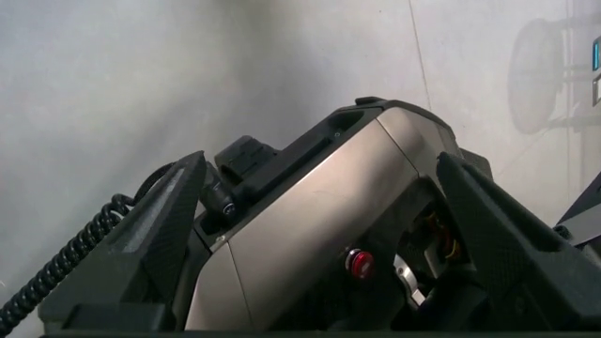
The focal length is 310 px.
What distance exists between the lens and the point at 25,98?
31.9 centimetres

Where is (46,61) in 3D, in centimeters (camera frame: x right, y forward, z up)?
(-26.8, 32.2, 11.5)

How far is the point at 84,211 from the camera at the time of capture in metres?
0.355

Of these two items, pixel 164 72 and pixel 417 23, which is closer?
pixel 164 72

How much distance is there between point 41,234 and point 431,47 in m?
0.665

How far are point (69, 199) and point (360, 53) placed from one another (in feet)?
1.491

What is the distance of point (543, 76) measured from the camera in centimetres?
79.3

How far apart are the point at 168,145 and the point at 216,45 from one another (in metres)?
0.144

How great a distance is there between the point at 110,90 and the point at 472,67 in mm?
674

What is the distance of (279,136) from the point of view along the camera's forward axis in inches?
17.86

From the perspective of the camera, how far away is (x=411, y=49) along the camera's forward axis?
0.551 m

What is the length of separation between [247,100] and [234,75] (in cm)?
3.7

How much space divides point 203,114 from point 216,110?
0.059 feet

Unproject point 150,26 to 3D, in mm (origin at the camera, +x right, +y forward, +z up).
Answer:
(-176, 361, 170)

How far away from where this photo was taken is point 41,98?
12.78 inches

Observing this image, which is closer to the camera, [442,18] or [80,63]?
[80,63]

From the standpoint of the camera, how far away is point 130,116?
36.4cm

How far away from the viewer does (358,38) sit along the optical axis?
494mm

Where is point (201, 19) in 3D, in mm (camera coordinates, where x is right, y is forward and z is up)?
(-123, 385, 190)

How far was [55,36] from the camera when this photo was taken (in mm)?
323
